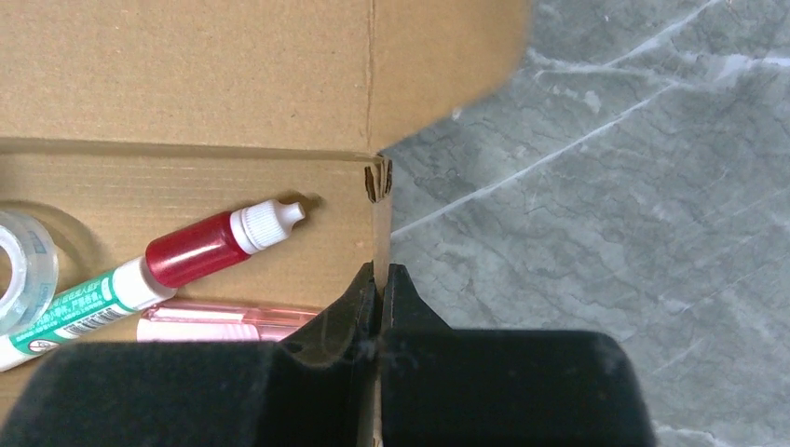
Prompt: Which of the box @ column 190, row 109 and the tape roll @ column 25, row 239 sits nearer to my fingertips?
Response: The box.

